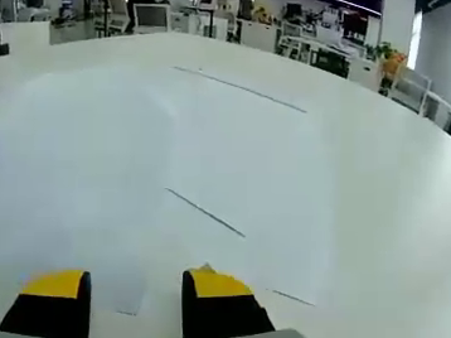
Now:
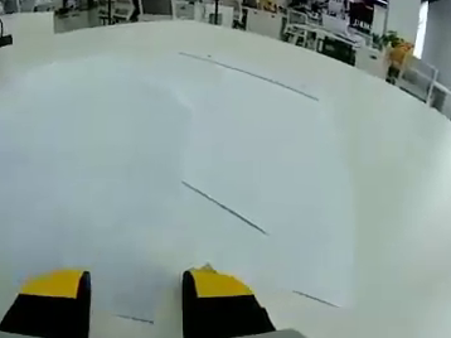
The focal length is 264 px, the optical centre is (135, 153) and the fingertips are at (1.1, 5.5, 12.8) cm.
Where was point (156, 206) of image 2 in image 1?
[145, 212]
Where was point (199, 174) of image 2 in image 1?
[185, 182]
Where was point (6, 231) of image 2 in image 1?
[4, 233]
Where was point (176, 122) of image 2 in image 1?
[166, 134]
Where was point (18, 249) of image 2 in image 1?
[14, 250]
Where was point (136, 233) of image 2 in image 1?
[126, 236]
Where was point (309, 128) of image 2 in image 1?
[295, 139]
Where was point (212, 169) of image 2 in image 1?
[197, 178]
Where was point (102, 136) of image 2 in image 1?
[95, 146]
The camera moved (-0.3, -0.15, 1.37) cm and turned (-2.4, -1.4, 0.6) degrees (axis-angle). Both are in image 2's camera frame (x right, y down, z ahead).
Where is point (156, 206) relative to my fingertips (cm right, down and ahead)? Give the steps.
In image 1: (145, 212)
Lens distortion: small
Corrected for the turn = (145, 212) rotated by (2.4, 1.4, -0.6) degrees = (152, 200)
Shift in y = 200 - 206 = -6 px, too small to triangulate
Depth ≈ 17.0 cm
Right of the camera = (x - centre x) · depth / focal length = (156 - 135) · 17.0 / 264 = 1.4 cm
Down from the camera = (y - centre y) · depth / focal length = (206 - 153) · 17.0 / 264 = 3.4 cm
Offset = (right, down, depth) - fingertips = (1.4, 3.4, 17.0) - (1.1, 5.5, 12.8) = (0.3, -2.1, 4.2) cm
Is that point where the fingertips would close? no
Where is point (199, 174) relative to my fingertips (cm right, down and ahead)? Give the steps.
In image 1: (185, 182)
Lens distortion: small
Corrected for the turn = (185, 182) rotated by (2.4, 1.4, -0.6) degrees = (192, 170)
Shift in x = 192 - 199 = -7 px, too small to triangulate
Depth ≈ 19.7 cm
Right of the camera = (x - centre x) · depth / focal length = (199 - 135) · 19.7 / 264 = 4.8 cm
Down from the camera = (y - centre y) · depth / focal length = (174 - 153) · 19.7 / 264 = 1.6 cm
Offset = (right, down, depth) - fingertips = (4.8, 1.6, 19.7) - (1.1, 5.5, 12.8) = (3.7, -3.9, 6.9) cm
Is that point where the fingertips would close? no
